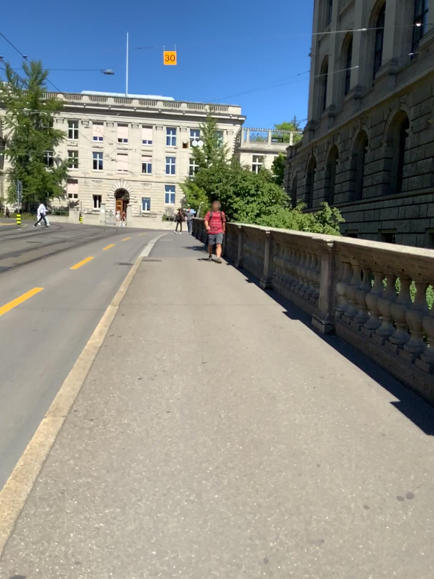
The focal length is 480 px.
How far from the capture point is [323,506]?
225 centimetres

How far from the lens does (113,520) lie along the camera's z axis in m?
2.13

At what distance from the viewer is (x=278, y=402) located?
135 inches

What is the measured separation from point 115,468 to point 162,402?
85cm

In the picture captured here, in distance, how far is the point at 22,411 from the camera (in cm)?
337

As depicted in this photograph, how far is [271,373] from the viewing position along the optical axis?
4.01 m

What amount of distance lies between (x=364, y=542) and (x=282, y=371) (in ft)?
6.83

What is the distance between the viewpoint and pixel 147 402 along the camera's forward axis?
3.36 metres

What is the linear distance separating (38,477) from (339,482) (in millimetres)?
1540

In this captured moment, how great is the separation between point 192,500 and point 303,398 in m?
1.45

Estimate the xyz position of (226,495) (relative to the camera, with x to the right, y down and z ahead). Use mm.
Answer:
(39, 1009, 2336)

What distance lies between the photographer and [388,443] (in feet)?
9.30

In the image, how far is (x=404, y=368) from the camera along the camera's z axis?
380cm

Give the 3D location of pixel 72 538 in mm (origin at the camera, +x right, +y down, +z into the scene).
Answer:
(-610, 1048, 2010)

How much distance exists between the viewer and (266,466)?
2609 mm

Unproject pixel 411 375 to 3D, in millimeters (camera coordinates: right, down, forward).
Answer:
(1483, 672, 3680)
